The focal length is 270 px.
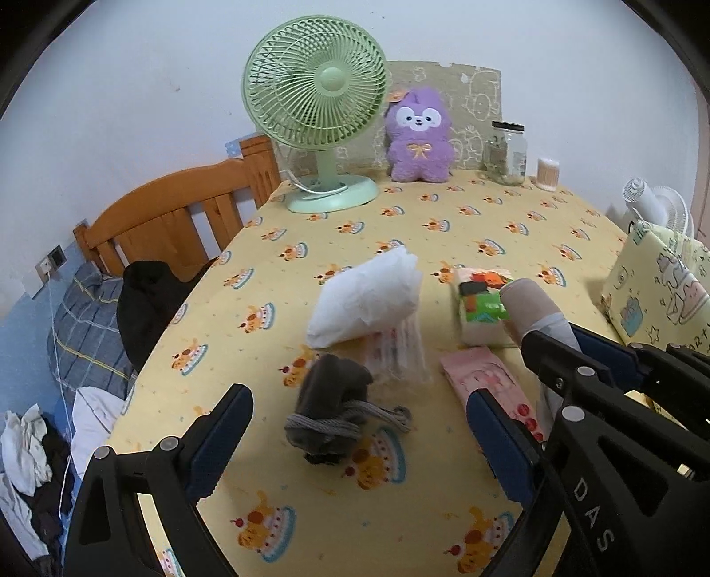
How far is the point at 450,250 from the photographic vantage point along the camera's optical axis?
290mm

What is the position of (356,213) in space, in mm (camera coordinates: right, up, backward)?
(-2, 148, -398)

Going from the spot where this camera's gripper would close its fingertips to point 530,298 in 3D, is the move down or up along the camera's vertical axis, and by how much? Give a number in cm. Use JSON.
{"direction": "up", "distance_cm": 4.1}

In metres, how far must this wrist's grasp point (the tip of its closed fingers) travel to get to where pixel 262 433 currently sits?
0.078

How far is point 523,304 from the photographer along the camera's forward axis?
0.123 m

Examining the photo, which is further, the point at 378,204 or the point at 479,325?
the point at 378,204

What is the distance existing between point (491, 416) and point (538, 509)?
4.3cm

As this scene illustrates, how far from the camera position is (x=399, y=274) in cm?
17.4

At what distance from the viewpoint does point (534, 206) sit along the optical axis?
381 millimetres

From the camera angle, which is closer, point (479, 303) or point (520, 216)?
point (479, 303)

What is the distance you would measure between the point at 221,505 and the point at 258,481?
30mm

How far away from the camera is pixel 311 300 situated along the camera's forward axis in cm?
24.8

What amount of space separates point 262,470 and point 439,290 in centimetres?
20.2

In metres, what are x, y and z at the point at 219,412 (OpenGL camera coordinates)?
(-0.050, -0.037, -0.084)

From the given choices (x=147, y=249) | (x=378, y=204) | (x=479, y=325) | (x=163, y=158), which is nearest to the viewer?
(x=479, y=325)

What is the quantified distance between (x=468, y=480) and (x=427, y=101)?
61.2 centimetres

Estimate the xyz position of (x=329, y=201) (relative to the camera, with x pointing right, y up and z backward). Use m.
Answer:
(-0.047, 0.175, -0.415)

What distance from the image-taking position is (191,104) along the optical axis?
17.36 inches

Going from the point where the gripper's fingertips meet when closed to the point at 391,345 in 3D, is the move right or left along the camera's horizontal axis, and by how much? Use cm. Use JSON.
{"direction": "right", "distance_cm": 2.1}

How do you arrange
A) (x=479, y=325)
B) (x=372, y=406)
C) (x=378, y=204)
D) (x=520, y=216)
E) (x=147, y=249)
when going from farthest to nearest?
(x=147, y=249), (x=378, y=204), (x=520, y=216), (x=479, y=325), (x=372, y=406)

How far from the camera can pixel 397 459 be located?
0.443 feet

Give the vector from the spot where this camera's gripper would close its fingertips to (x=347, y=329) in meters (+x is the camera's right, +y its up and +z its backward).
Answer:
(-0.007, 0.023, -0.049)

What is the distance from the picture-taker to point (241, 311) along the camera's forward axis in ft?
0.816

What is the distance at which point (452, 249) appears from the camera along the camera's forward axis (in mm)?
289

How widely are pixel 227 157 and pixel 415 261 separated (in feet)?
2.031

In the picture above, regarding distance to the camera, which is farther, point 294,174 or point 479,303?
point 294,174

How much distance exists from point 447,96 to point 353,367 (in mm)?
632
